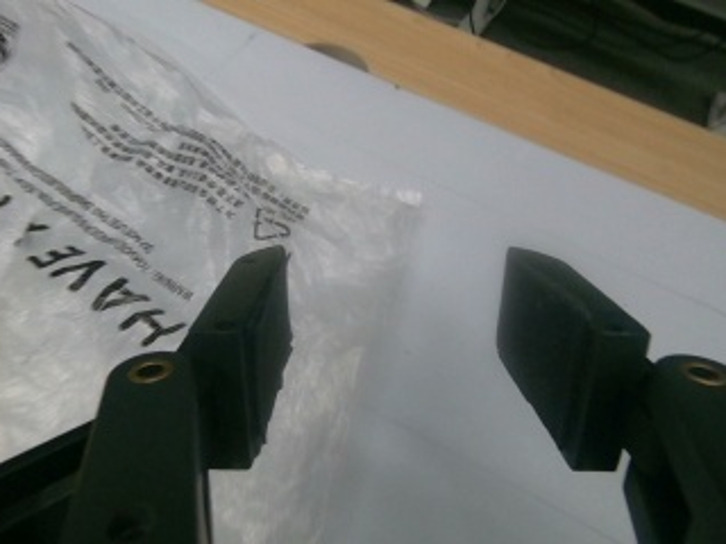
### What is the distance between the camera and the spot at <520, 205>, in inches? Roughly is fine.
8 in

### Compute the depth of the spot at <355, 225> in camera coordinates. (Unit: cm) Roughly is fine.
19 cm

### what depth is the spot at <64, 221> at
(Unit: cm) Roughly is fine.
17 cm

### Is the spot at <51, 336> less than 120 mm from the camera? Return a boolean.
false

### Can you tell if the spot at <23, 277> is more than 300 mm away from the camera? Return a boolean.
false

